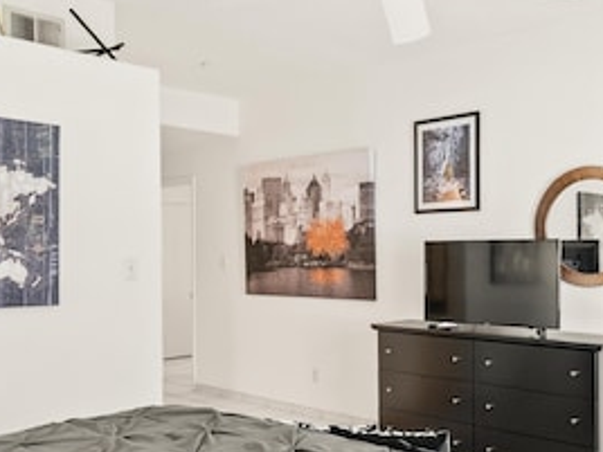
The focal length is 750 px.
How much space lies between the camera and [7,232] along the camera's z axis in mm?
3667

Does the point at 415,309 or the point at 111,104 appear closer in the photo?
the point at 111,104

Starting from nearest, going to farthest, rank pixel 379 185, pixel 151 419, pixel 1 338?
pixel 151 419
pixel 1 338
pixel 379 185

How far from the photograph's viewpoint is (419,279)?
512 centimetres

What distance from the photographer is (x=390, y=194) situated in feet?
17.4

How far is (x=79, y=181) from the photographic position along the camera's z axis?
12.9ft

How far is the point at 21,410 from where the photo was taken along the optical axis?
366cm

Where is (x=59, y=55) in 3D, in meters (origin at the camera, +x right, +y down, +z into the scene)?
(-1.17, -0.82, 3.91)

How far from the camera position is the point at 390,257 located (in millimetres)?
5305

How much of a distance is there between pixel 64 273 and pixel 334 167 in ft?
7.98

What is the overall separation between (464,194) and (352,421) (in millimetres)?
1921

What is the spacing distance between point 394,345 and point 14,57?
8.46 ft

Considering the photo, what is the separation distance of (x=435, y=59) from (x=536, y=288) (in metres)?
1.82

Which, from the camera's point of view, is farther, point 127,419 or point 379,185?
point 379,185

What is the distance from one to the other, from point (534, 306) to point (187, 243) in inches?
209

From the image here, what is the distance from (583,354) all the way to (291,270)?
2.87 meters

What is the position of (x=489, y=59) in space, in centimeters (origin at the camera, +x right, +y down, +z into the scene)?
(118, -103, 474)

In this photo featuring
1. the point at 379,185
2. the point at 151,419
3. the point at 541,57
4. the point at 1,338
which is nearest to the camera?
the point at 151,419

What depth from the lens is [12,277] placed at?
3.67 meters

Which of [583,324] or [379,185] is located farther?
[379,185]

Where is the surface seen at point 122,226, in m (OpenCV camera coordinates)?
(-0.94, 0.01, 4.11)

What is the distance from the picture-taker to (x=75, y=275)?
12.8 feet

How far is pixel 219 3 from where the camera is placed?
4174 mm
